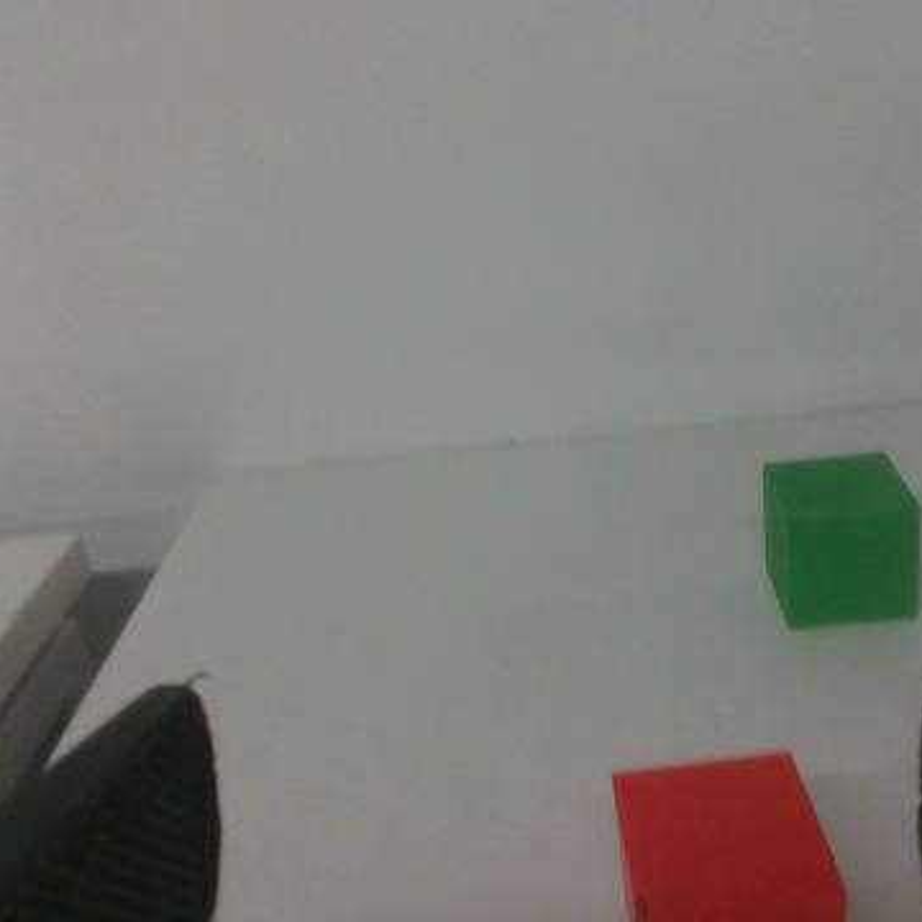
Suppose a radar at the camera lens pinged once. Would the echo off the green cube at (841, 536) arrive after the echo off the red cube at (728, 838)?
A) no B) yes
B

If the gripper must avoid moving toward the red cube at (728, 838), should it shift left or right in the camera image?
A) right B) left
B

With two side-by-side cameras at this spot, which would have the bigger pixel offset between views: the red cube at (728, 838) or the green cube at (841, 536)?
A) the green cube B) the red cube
B

